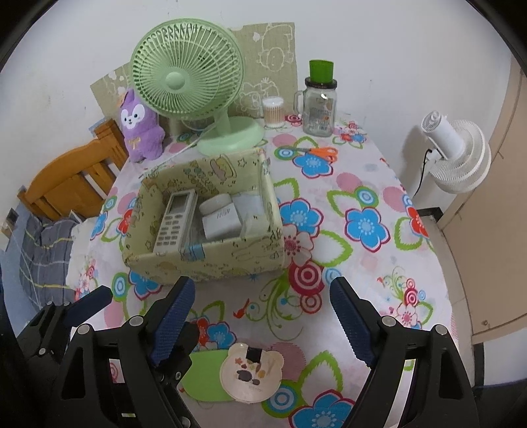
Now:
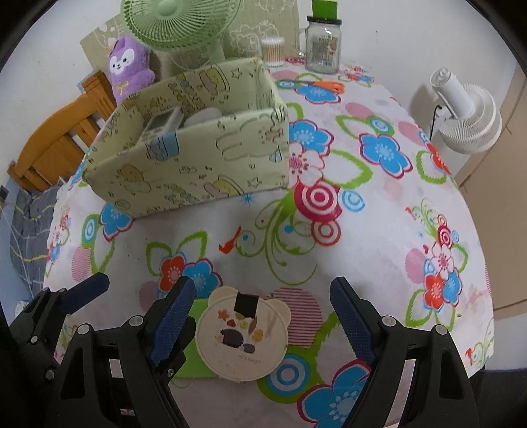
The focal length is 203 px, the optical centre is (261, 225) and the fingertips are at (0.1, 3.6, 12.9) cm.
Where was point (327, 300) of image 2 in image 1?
[309, 351]
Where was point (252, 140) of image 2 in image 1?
[257, 250]
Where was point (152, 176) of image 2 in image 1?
[183, 268]
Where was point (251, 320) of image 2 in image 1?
[257, 364]
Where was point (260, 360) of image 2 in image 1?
[263, 389]
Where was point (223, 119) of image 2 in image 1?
[237, 240]
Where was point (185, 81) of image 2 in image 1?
[198, 168]
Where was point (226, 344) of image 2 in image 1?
[240, 379]
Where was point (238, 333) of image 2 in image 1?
[248, 372]
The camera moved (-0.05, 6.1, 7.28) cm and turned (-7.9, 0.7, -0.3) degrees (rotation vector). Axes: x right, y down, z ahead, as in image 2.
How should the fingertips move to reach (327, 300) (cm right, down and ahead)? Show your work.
In image 1: (309, 351)
Lens distortion: too large to triangulate
Depth by eye ≈ 16.0 cm
Right of the camera ≈ 5.6 cm
Down from the camera ≈ 6.5 cm
Offset = (right, down, depth) − fingertips = (5.6, 6.5, 16.0) − (0.1, 3.6, 12.9) = (5.5, 2.9, 3.1) cm
Between the fingers? no
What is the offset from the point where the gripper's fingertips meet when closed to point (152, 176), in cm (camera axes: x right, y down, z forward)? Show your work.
In image 1: (183, 268)
Lens distortion: too large to triangulate
Depth by eye ≈ 15.4 cm
Right of the camera ≈ -9.5 cm
Down from the camera ≈ -4.2 cm
Offset = (right, down, depth) − fingertips = (-9.5, -4.2, 15.4) − (0.1, 3.6, 12.9) = (-9.6, -7.8, 2.5) cm
Between the fingers? no
